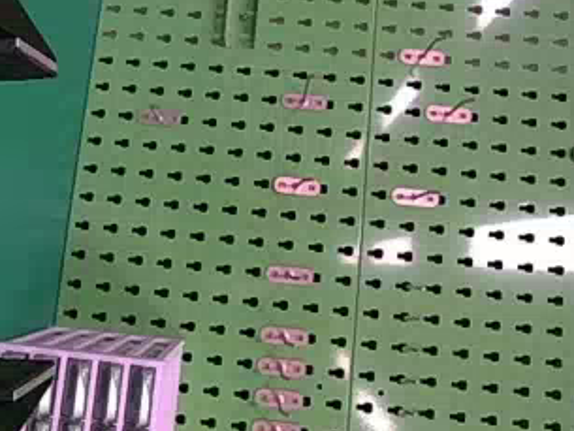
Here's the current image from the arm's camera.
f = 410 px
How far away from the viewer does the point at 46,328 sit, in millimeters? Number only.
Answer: 616
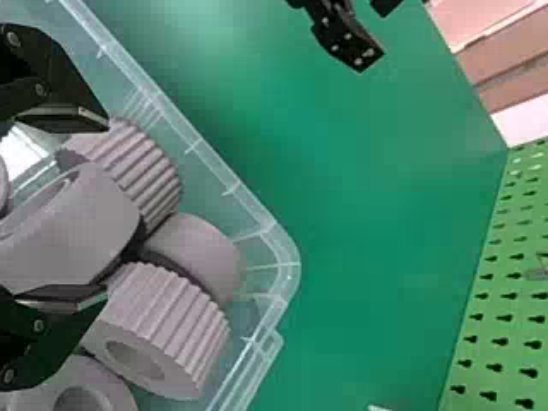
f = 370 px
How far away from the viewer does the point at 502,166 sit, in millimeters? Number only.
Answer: 983
